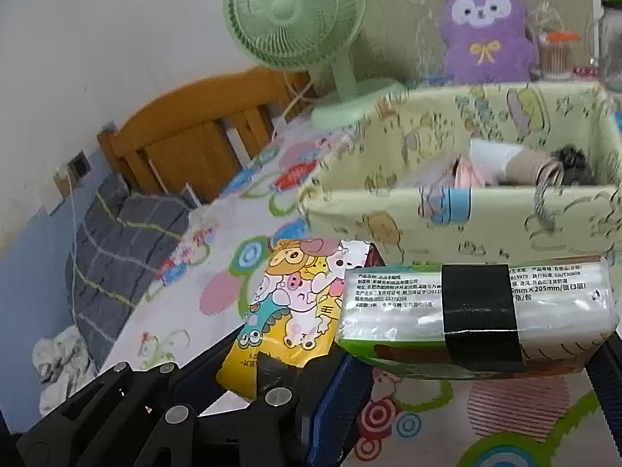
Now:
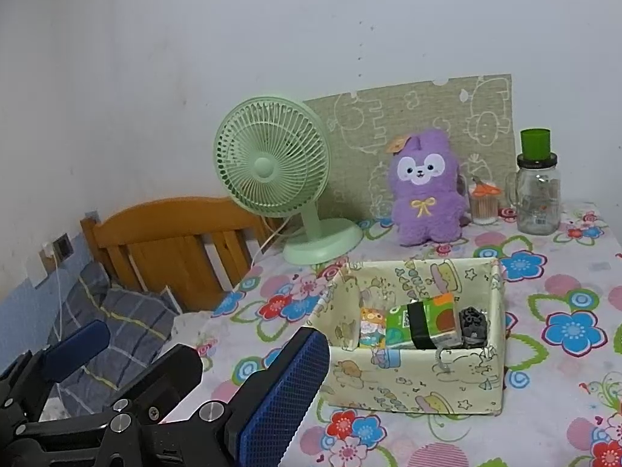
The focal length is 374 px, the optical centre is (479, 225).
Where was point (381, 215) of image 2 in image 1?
[430, 74]
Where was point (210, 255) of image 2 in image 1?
[232, 141]
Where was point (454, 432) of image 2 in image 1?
hidden
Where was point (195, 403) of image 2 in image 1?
[183, 304]
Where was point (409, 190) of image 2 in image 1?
[466, 34]
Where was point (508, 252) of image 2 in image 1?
hidden
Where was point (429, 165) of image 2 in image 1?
[491, 6]
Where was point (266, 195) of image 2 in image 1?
[287, 41]
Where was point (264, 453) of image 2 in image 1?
on the gripper
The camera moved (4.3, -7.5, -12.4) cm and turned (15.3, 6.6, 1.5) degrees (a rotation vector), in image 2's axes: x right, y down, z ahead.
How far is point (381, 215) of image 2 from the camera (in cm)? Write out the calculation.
Match in image 1: (430, 74)
Lens distortion: too large to triangulate
Depth by eye ~ 81.6 cm
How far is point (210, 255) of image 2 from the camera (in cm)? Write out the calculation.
Match in image 1: (232, 141)
Lens distortion: too large to triangulate
Depth by eye ~ 84.4 cm
